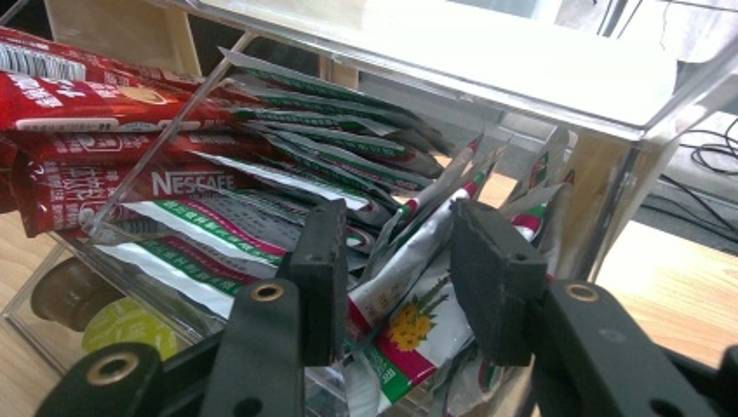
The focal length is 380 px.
Less than 10 cm between the lens and the point at x=258, y=230? Format: JSON
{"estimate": false}
Compute the depth of the point at x=256, y=231 in camera coordinates. Answer in cm. Format: JSON
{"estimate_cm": 12.3}
distance the point at x=256, y=231 and the point at x=563, y=51
Answer in cm. Format: JSON
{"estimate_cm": 11.4}
Please verify whether the lens is less than 12 cm from the point at x=84, y=273. Format: JSON
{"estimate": false}
How much is the distance from the point at x=662, y=94 to the point at x=227, y=145? Answer in cm. Format: JSON
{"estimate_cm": 14.1}
From this vantage point, how far off is the point at x=540, y=54? Answer in cm. Format: JSON
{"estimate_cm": 11.7}
